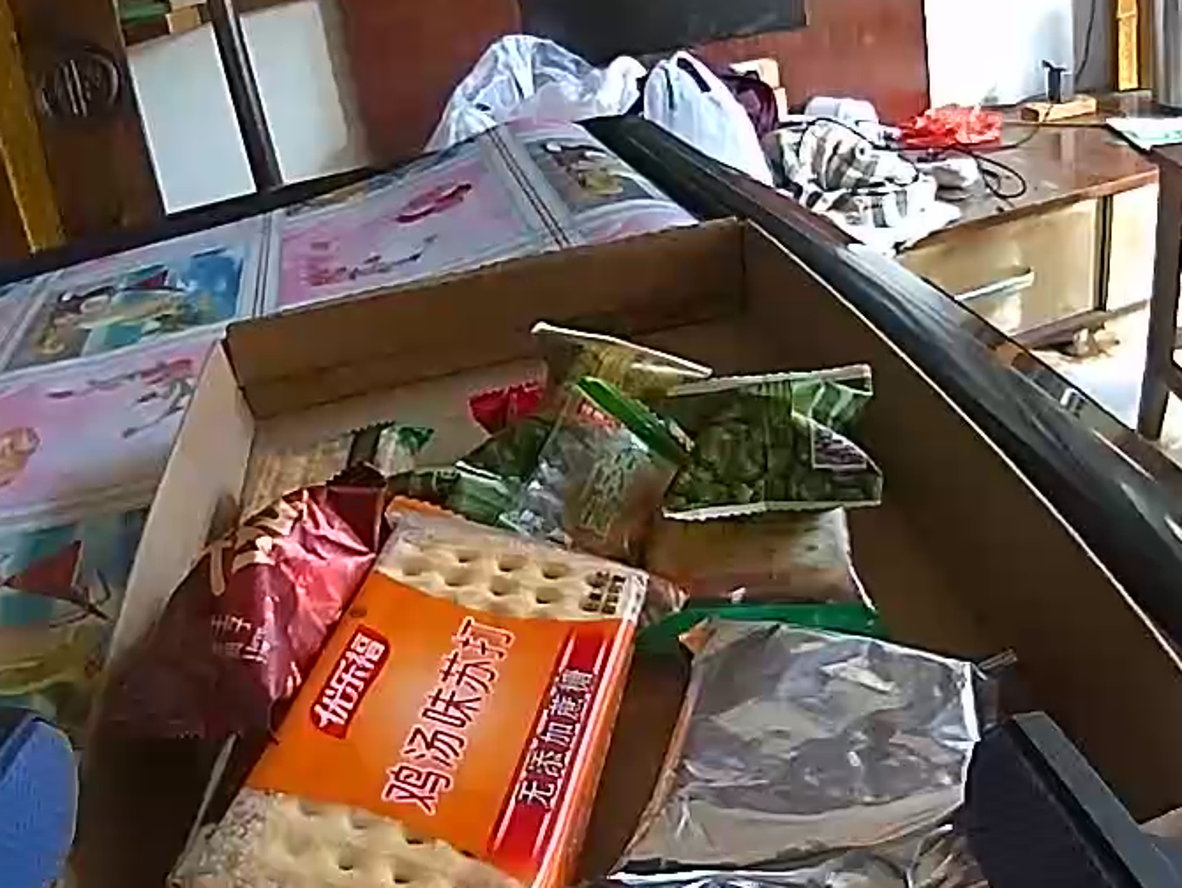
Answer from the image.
- Rotate the picture 90 degrees anticlockwise: which edge, bottom or top, is the silver foil bag at pixel 821,774 now closer to?
= top
- If this photo were printed on thin paper and viewed from the front, which side would the dark red bag at pixel 251,611 be on, left or right?
= left
- Which side of the dark red bag at pixel 251,611 do I nudge, right or left, so it ends up closer to the middle of the image?
= left
